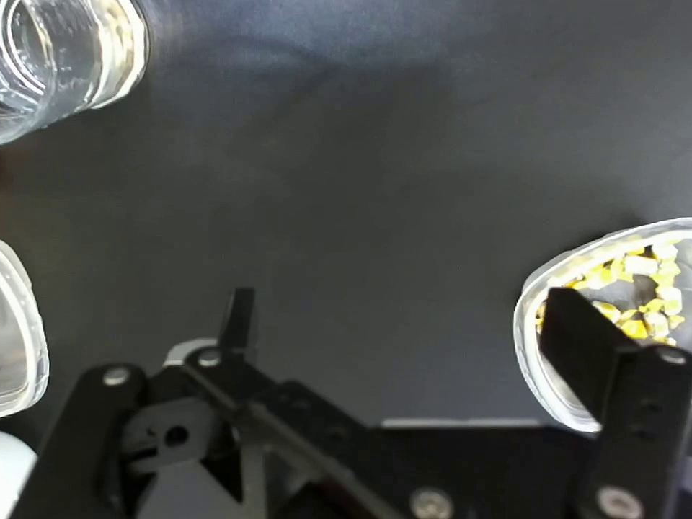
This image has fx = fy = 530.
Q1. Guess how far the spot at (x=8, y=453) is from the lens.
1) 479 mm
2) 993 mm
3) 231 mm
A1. 1)

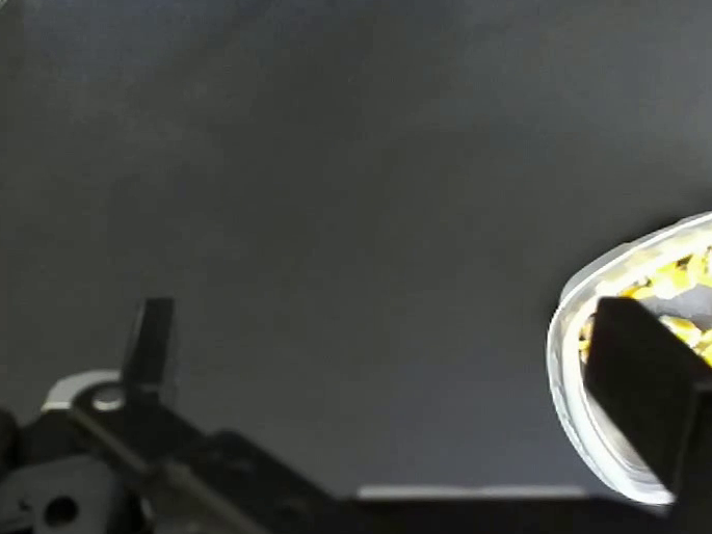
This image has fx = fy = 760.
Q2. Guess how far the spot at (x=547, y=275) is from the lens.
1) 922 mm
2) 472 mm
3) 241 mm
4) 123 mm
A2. 2)

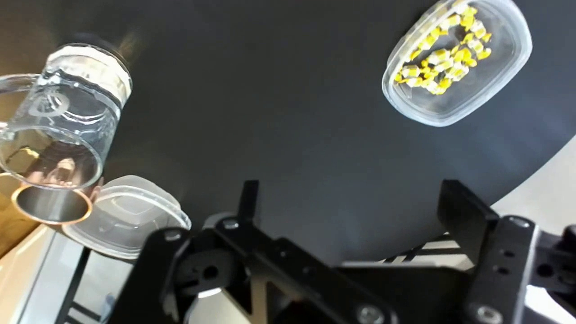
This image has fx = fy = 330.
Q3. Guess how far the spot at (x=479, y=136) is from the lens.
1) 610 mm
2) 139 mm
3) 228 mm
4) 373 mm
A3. 1)

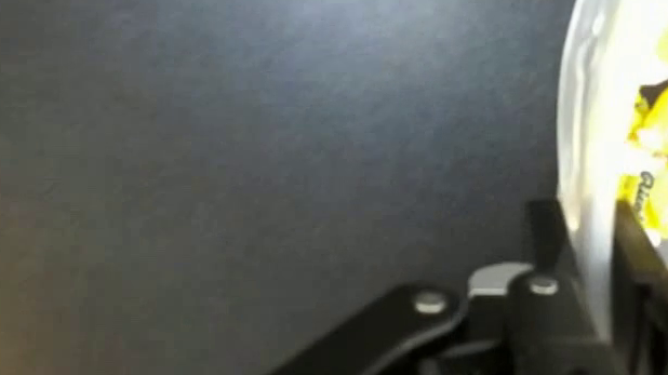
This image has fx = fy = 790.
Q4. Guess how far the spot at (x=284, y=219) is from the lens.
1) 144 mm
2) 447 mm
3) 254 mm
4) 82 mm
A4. 3)

